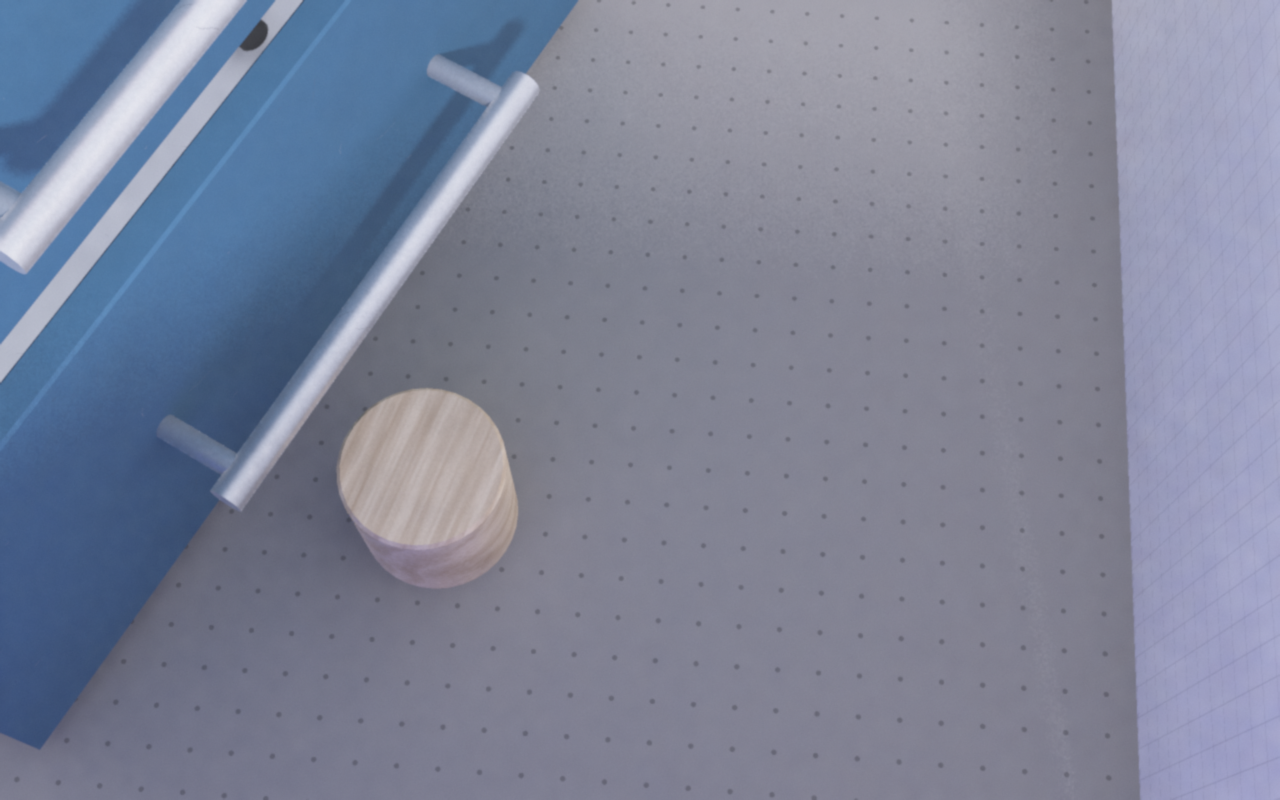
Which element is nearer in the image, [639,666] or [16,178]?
[16,178]

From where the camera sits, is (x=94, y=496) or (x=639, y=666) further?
(x=639, y=666)

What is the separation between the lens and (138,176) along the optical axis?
0.595m

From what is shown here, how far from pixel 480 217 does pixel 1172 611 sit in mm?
284

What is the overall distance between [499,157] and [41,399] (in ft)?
0.790

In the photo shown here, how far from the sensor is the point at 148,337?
44.8cm

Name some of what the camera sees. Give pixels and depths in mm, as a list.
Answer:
- cylinder (429,487): 509 mm

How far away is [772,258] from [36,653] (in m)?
0.289

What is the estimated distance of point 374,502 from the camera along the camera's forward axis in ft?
1.665

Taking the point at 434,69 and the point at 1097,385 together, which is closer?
the point at 434,69

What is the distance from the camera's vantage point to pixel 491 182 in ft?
1.992

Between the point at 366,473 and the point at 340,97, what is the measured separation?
0.119 meters

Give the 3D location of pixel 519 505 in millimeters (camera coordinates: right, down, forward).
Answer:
(-42, 37, 561)

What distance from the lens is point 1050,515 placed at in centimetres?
56.0

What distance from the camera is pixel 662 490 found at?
0.563 meters

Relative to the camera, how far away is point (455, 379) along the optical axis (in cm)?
57.8

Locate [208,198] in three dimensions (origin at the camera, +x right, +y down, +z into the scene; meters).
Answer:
(-0.119, -0.056, 0.440)

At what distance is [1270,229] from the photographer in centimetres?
44.2
